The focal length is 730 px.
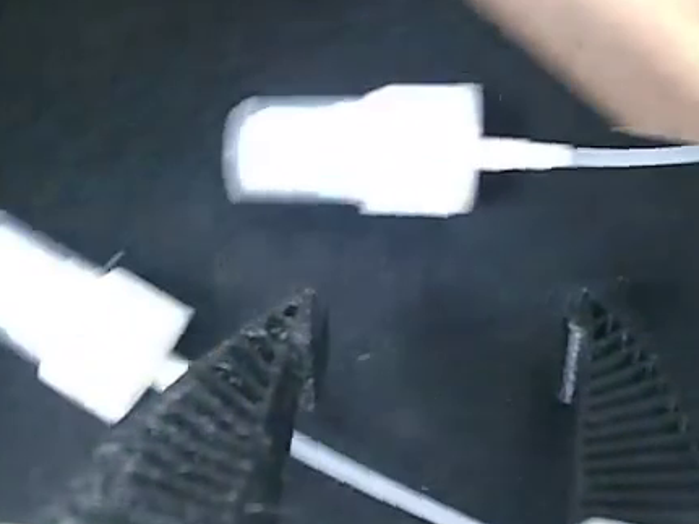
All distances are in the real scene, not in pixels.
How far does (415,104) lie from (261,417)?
0.210 ft

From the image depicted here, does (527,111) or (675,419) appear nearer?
(675,419)

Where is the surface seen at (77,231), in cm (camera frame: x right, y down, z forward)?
(-5.4, -0.6, 14.8)

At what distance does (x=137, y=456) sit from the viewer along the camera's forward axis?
96 millimetres

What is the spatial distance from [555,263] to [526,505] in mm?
54

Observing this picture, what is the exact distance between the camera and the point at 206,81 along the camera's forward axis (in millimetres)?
143

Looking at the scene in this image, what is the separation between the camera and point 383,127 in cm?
13.4

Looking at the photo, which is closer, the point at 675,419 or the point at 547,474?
the point at 675,419

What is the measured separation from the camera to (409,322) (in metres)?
0.154

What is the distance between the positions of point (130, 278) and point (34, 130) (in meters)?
0.034

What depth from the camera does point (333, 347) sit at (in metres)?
0.155

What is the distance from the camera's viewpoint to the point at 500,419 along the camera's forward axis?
0.158 metres

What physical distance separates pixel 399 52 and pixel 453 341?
60 mm

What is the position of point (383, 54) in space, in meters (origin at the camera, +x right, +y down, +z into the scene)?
(0.007, -0.041, 0.142)

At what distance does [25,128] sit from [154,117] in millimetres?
25

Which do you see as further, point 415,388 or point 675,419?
point 415,388

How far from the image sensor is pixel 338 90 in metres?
0.144

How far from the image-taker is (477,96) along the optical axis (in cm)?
14.4

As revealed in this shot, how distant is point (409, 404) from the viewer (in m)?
0.158

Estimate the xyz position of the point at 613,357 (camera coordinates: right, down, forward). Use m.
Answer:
(0.040, 0.015, 0.111)

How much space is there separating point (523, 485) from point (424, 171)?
0.075 m
